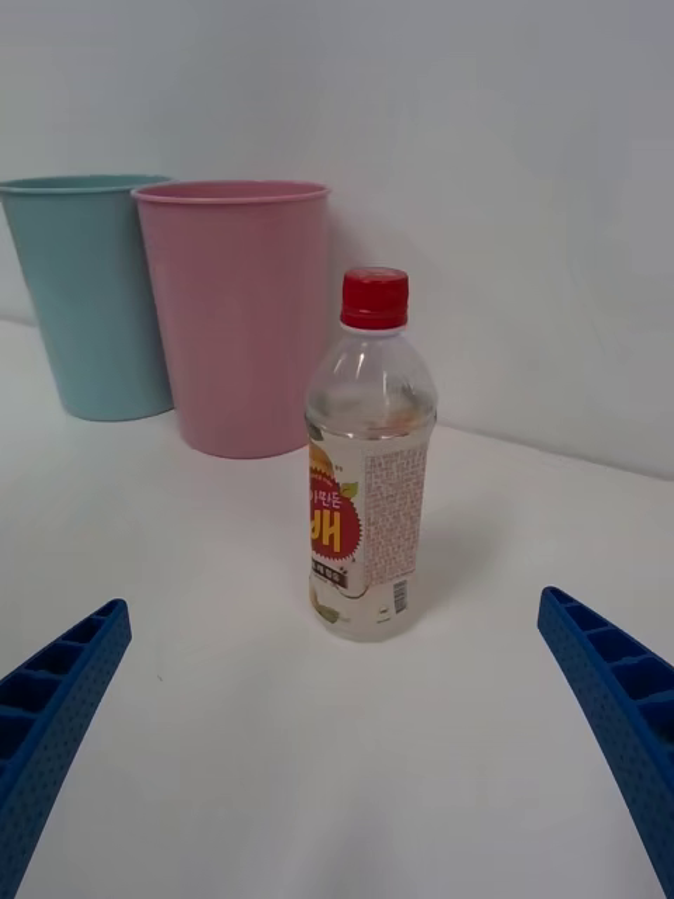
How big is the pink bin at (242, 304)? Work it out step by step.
Actual size: about 26.5 cm
Edge pixels: (230, 181), (230, 457)
Size in pixels = 457 - 181 = 276 px
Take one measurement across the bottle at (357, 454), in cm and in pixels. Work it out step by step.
Actual size: about 5.8 cm
Edge pixels: (311, 454), (426, 454)
Size in pixels = 426 - 311 = 115 px
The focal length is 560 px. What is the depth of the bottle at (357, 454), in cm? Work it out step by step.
Depth = focal length * actual size / size in pixels = 560 * 5.8 / 115 = 28.2 cm
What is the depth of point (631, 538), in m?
0.412
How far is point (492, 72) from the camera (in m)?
0.415
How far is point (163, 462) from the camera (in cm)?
50.7
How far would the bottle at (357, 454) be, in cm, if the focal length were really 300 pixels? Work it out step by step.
Depth = focal length * actual size / size in pixels = 300 * 5.8 / 115 = 15.1 cm
